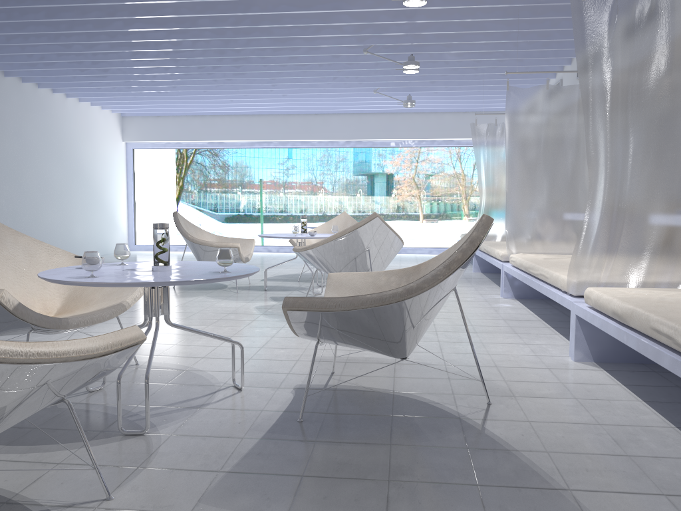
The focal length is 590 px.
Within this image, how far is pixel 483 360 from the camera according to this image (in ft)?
10.0

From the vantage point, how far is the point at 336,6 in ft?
16.3

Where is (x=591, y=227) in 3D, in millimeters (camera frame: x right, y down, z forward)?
(1303, -147, 3061)

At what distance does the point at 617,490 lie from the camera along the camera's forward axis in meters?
1.63

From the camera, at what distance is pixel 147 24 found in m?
5.52

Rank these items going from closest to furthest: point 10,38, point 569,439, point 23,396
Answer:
1. point 23,396
2. point 569,439
3. point 10,38

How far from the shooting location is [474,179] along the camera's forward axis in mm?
11852

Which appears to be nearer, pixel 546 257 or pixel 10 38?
pixel 546 257

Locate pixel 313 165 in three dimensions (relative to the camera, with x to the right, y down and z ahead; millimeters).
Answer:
(-556, -1860, 12174)

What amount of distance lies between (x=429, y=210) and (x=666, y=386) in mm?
9507

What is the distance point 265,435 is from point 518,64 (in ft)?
19.9

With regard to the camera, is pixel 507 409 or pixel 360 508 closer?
pixel 360 508

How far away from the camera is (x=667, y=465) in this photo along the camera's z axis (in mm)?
1797

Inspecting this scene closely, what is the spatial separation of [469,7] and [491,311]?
2.70m

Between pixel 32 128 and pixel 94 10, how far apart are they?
11.8 feet

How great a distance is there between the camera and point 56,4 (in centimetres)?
488

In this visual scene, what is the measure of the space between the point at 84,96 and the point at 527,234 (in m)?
7.00

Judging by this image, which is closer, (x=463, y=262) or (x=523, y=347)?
(x=463, y=262)

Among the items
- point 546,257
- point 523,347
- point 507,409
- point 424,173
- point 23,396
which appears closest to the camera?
point 23,396

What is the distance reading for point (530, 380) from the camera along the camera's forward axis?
2686 mm

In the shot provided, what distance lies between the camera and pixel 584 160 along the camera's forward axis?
202 inches

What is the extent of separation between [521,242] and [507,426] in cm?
332

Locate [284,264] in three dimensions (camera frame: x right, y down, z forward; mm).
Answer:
(-790, 128, 8392)
